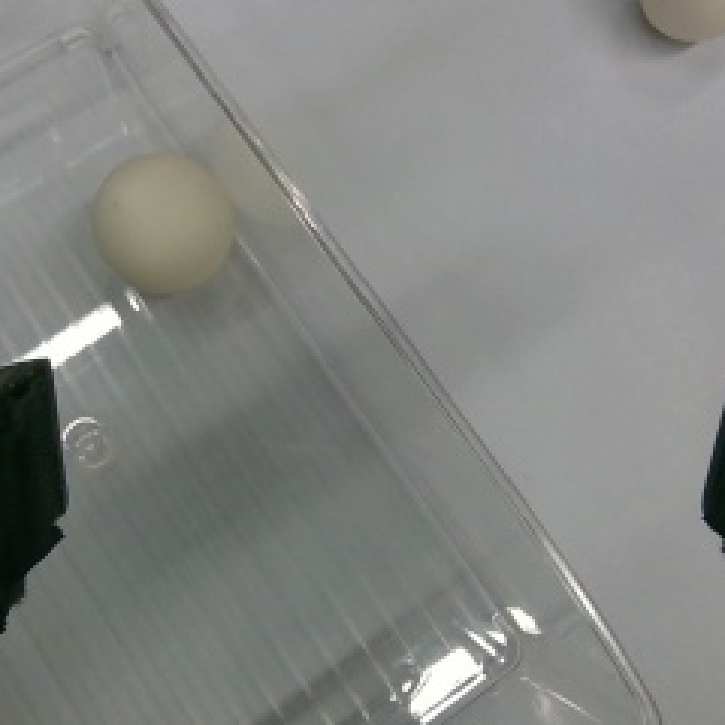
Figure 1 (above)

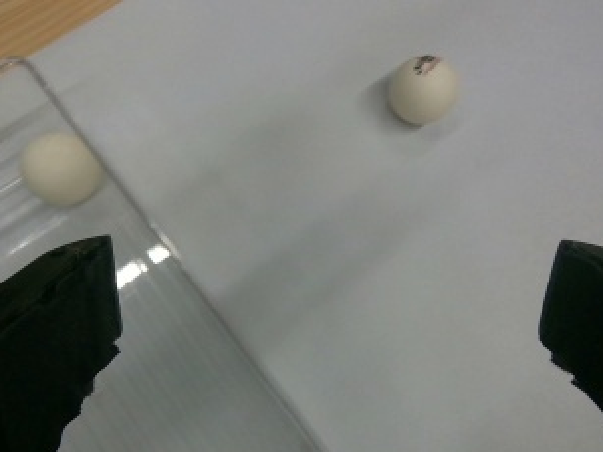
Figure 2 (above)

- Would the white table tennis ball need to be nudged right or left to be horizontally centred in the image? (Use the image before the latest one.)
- Right.
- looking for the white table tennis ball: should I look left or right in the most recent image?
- Right.
